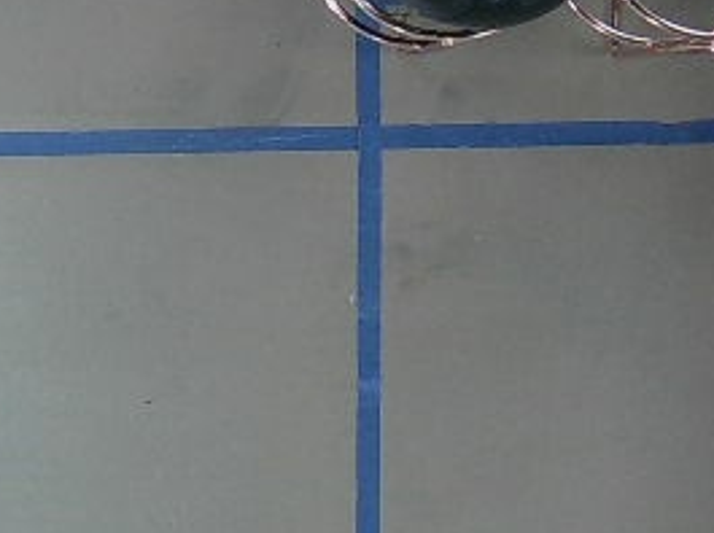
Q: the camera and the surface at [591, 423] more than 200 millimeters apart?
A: yes
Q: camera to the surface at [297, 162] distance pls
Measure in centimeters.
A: 51.5 centimeters
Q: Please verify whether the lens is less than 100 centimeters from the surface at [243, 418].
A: yes
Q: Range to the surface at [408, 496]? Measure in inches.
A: 21.2 inches
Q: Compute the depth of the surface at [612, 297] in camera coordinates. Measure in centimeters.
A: 53.6 centimeters
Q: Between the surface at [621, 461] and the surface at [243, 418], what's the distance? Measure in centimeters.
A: 16.0 centimeters
